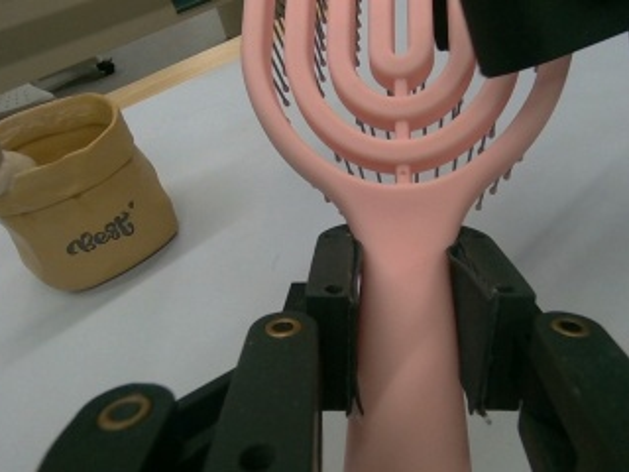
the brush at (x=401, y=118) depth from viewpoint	0.08 m
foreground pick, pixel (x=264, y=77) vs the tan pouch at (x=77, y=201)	Pixel (x=264, y=77)
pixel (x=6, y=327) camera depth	0.25 m
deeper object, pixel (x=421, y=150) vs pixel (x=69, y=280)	Pixel (x=69, y=280)
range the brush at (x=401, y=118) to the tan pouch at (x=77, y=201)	0.19 m
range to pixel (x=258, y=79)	0.09 m
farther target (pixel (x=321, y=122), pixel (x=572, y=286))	Pixel (x=572, y=286)
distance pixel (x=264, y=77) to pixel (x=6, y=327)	0.24 m
